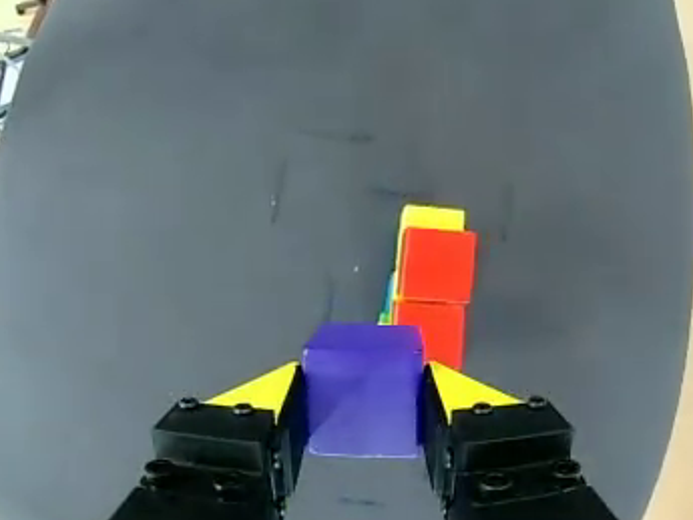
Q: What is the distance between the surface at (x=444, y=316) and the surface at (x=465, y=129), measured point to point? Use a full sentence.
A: A string stretched from the surface at (x=444, y=316) to the surface at (x=465, y=129) would measure 17.5 cm.
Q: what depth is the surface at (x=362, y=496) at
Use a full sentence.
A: The camera sees the surface at (x=362, y=496) at a depth of 28.7 cm.
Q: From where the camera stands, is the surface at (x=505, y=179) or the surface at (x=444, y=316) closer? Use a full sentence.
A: The surface at (x=505, y=179) and the surface at (x=444, y=316) differ in depth, and the closer of them is the surface at (x=444, y=316).
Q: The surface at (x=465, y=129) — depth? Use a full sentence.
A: The z-distance from the camera to the surface at (x=465, y=129) is 29.1 cm.
